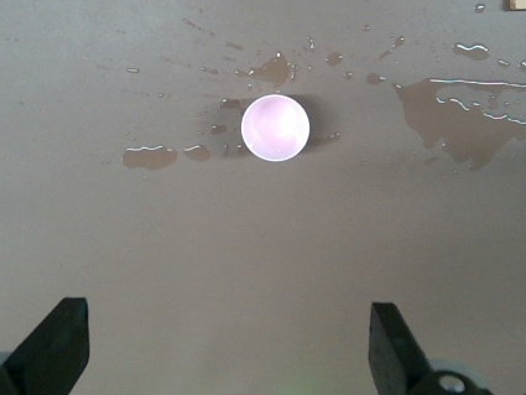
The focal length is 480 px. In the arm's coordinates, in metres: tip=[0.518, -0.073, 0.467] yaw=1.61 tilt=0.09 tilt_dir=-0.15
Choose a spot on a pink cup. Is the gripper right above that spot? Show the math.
Pink cup: at (276, 129)
Spot straight below the gripper: (256, 140)
Error right in the picture ≈ 0.023 m
Error up in the picture ≈ 0.010 m
Picture right, in the arm's axes = (cos(yaw), sin(yaw)) = (cos(1.61), sin(1.61)) = (-0.039, 0.999)
Picture up, in the arm's axes = (-sin(yaw), cos(yaw)) = (-0.999, -0.039)
Move = error right * picture right + error up * picture up = 0.023 * (-0.039, 0.999) + 0.010 * (-0.999, -0.039) = (-0.011, 0.023) m
Goal = tip + move = (0.518, -0.073) + (-0.011, 0.023) = (0.507, -0.050) m
Distance to move = sqrt((-0.011)^2 + 0.023^2) = 0.025 m
Lined up (within 0.02 m)? 0.025 >= 0.02, so no
